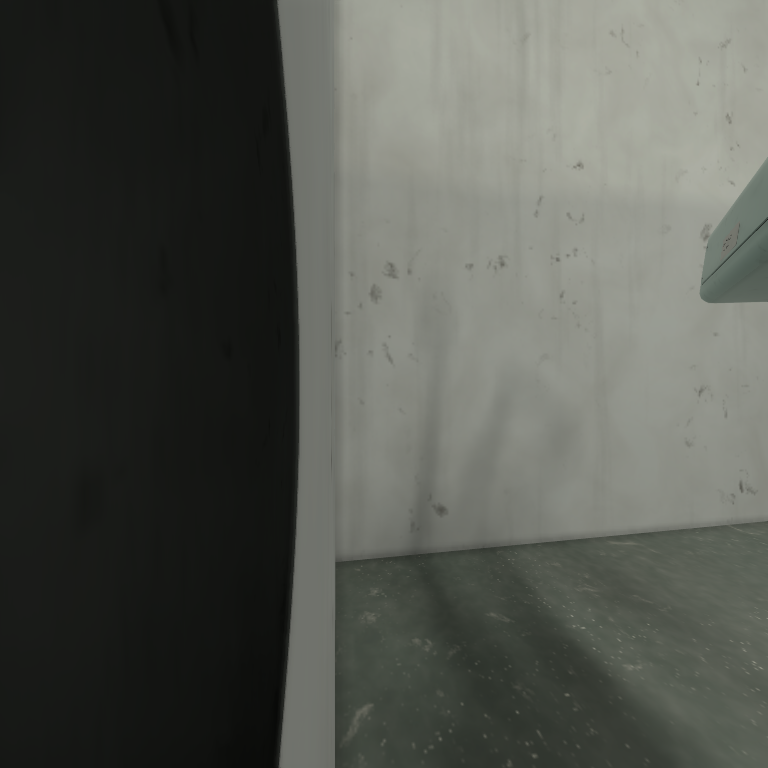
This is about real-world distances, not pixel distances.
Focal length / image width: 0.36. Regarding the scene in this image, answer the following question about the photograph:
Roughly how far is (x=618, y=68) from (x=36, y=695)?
2344 millimetres

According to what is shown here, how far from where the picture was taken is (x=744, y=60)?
1499 millimetres

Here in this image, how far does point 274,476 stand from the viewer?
1.672 ft

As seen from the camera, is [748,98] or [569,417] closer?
[569,417]

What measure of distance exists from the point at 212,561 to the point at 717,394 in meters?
2.138

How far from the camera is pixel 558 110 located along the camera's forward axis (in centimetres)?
133.1

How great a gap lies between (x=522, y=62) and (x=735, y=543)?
2270 millimetres

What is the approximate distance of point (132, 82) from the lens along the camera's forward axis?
6.06 inches

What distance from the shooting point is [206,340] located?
0.793 feet

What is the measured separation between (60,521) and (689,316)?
2095 mm

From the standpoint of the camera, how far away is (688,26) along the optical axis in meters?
1.446

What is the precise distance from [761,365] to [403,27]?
7.471ft

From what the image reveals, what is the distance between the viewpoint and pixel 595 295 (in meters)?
1.355

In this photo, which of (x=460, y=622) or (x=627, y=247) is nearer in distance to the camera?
(x=460, y=622)

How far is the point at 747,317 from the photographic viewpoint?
1.492m

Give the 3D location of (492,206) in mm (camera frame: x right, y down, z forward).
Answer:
(461, -754, 1278)

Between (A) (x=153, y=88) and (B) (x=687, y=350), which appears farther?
(B) (x=687, y=350)

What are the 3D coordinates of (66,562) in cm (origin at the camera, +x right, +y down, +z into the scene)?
(-12.2, 6.9, 11.6)

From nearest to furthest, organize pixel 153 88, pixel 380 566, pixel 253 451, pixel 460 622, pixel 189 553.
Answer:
pixel 153 88, pixel 189 553, pixel 253 451, pixel 460 622, pixel 380 566

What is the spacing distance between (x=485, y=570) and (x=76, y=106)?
1364 mm

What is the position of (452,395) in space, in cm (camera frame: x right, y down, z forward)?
(28.3, 4.8, 124.4)

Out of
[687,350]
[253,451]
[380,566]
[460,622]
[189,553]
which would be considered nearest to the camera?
[189,553]

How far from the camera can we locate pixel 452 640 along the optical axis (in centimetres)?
80.4
